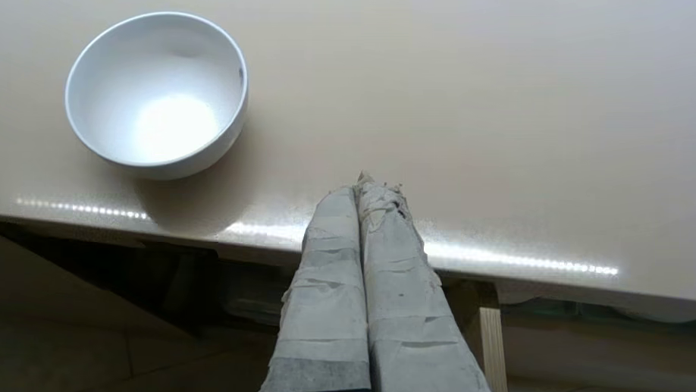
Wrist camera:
Looking through the camera, the dish at x=158, y=95 is about 13 inches away.
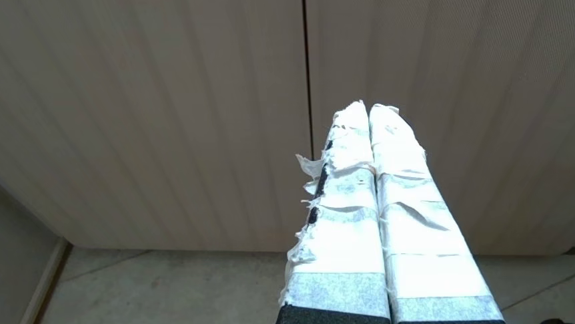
Looking through the camera, point x=232, y=291 is about 29 inches away.
